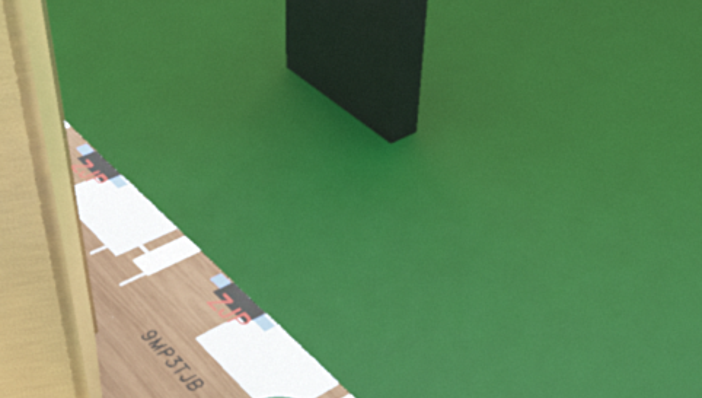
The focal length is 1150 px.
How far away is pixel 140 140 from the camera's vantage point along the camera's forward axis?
2511 mm

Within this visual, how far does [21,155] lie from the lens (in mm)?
612

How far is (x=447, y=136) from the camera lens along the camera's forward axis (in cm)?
256.1

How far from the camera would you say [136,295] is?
3.784ft

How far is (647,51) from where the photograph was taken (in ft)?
9.418

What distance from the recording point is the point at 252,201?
235.8 cm

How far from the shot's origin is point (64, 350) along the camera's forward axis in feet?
2.314
